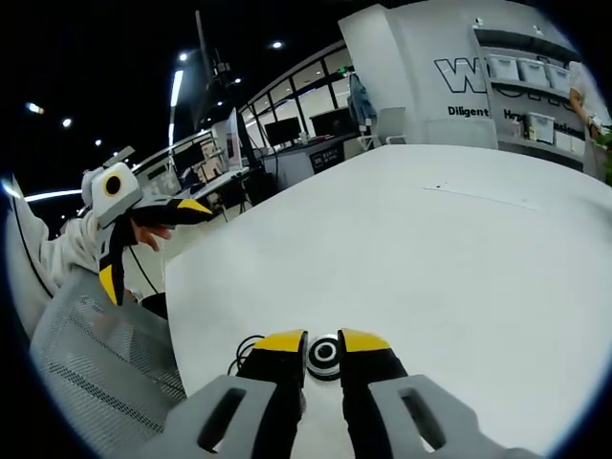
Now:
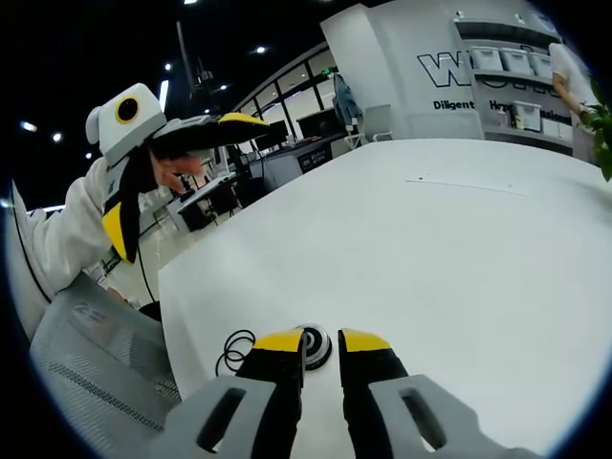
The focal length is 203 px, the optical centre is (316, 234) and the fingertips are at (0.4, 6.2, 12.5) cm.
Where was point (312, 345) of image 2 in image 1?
[331, 359]
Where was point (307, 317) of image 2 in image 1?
[313, 325]
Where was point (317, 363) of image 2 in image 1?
[334, 376]
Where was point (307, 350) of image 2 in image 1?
[324, 363]
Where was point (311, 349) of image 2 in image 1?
[328, 362]
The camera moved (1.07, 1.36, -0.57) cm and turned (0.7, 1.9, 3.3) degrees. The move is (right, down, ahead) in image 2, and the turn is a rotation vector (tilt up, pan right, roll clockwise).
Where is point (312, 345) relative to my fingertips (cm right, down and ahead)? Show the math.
Same point in image 1: (331, 359)
Lens distortion: too large to triangulate
Depth ≈ 15.3 cm
Right of the camera ≈ -0.4 cm
Down from the camera ≈ 9.4 cm
From the fingertips = (right, down, depth) - fingertips = (-0.4, 9.4, 15.3) - (0.4, 6.2, 12.5) = (-0.8, 3.2, 2.8) cm
Between the fingers? no
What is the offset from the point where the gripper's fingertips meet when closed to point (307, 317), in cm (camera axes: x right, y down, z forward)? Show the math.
Same point in image 1: (313, 325)
Lens distortion: too large to triangulate
Depth ≈ 20.4 cm
Right of the camera ≈ -1.0 cm
Down from the camera ≈ 8.9 cm
From the fingertips = (right, down, depth) - fingertips = (-1.0, 8.9, 20.4) - (0.4, 6.2, 12.5) = (-1.4, 2.7, 7.9) cm
Between the fingers? no
